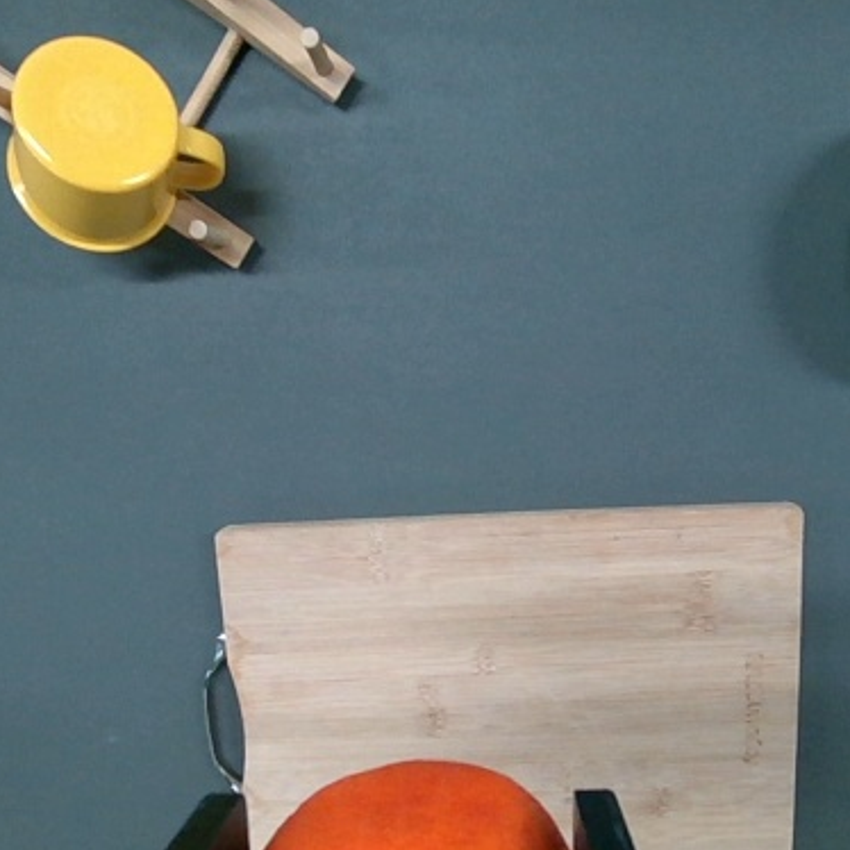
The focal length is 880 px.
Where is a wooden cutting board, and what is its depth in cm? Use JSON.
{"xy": [612, 646], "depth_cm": 50.6}
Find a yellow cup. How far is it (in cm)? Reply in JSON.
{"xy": [103, 153], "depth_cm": 37.0}
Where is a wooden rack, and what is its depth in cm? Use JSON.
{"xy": [260, 26], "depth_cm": 43.2}
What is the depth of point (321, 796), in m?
0.16
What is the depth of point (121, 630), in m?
0.53
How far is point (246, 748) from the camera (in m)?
0.53
